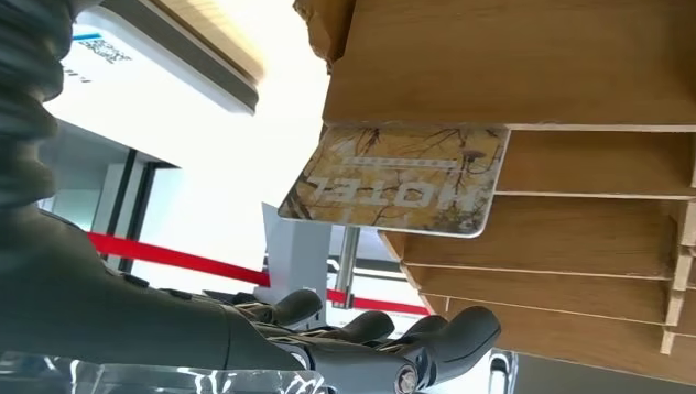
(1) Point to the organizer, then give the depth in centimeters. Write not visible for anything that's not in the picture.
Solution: (571, 42), 11.5 cm
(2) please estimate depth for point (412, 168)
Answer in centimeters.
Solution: 11.9
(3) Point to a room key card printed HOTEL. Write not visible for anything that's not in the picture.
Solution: (394, 179)
